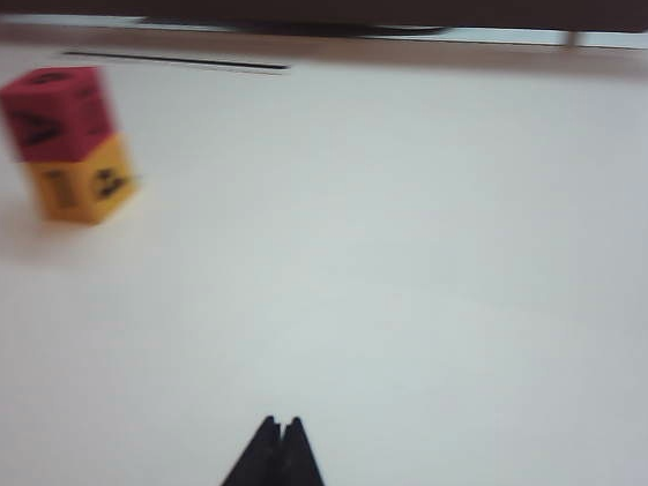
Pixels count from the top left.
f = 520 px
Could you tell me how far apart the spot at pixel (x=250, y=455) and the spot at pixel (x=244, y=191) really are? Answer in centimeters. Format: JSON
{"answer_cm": 34.6}
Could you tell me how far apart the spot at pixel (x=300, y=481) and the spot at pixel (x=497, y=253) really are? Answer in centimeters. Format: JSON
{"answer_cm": 27.7}
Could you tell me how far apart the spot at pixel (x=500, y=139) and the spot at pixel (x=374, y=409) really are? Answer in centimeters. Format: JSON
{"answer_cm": 30.1}
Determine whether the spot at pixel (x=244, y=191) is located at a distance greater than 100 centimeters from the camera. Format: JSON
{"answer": false}
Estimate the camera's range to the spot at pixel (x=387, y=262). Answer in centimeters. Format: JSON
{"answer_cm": 33.3}
